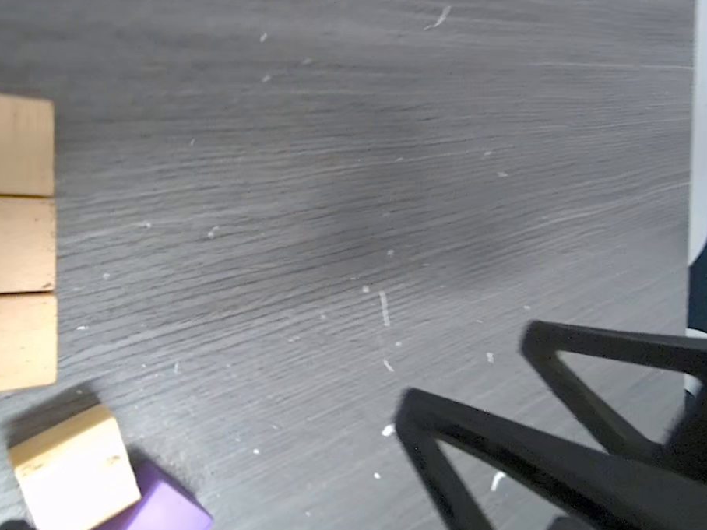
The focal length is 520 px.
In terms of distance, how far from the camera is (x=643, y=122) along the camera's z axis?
0.443m

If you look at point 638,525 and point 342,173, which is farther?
point 342,173

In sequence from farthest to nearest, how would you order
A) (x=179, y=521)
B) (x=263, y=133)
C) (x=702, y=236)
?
(x=702, y=236)
(x=263, y=133)
(x=179, y=521)

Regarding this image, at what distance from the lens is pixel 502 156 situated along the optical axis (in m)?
0.310

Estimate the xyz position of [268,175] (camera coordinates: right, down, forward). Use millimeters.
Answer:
(-34, -33, 203)

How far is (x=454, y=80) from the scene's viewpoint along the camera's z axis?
277mm

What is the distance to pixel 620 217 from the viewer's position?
0.424 metres

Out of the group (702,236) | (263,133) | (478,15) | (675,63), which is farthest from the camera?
(702,236)

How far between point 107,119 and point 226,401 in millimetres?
106

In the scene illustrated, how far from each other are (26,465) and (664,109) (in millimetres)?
510

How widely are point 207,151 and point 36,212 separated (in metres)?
0.066

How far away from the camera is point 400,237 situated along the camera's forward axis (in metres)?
0.259

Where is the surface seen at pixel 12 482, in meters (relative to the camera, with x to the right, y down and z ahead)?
(-0.104, 0.062, 0.147)

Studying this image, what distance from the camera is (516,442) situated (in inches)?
5.12

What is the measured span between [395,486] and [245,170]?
0.555ft

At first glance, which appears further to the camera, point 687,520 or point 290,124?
point 290,124

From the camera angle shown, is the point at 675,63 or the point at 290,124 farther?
the point at 675,63

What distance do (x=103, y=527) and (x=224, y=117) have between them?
0.137 m

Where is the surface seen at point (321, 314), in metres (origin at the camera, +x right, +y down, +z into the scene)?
(-0.015, 0.019, 0.227)

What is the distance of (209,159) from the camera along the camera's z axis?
185 mm

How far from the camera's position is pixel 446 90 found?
273 millimetres

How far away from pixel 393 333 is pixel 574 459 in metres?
0.142

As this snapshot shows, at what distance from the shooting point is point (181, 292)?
0.594 feet
